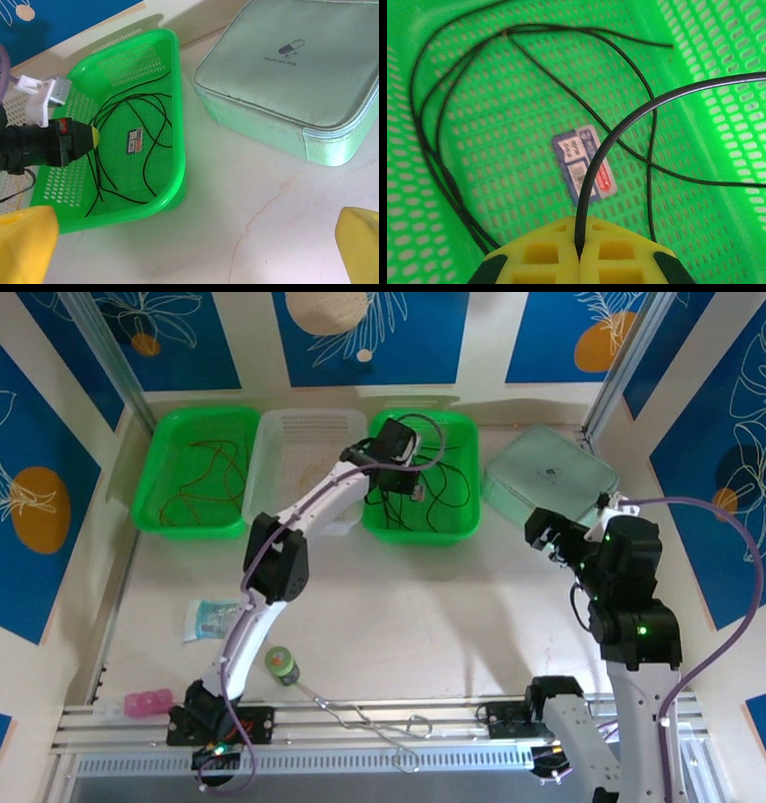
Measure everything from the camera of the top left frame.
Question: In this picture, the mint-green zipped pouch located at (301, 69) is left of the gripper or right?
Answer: right

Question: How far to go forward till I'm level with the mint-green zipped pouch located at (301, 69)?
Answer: ~304 millimetres

